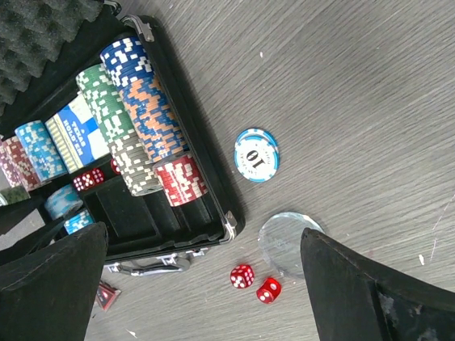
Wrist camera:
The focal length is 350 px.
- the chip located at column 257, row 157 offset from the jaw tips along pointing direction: 13.0 centimetres.
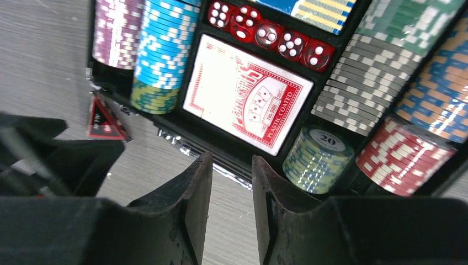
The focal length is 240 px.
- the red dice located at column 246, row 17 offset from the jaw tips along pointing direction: 8.6 centimetres.
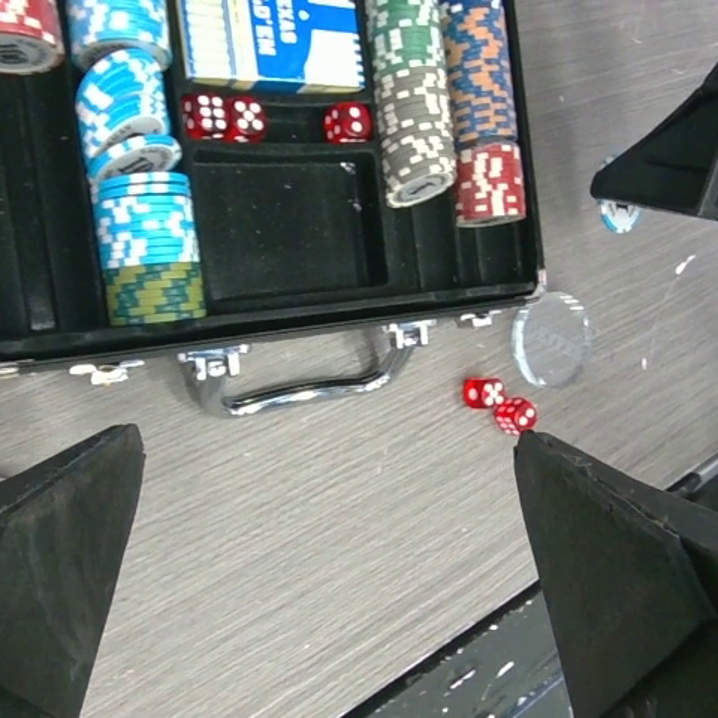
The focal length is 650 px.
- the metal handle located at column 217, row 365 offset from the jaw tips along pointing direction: 10.0 centimetres.
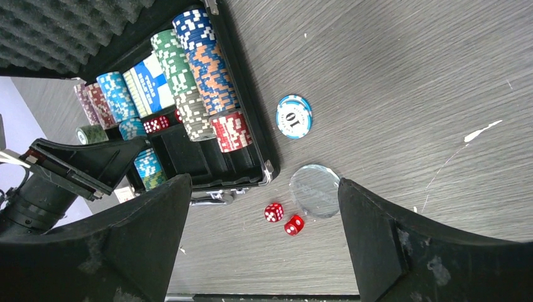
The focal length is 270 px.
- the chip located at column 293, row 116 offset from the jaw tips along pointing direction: 12.7 centimetres.
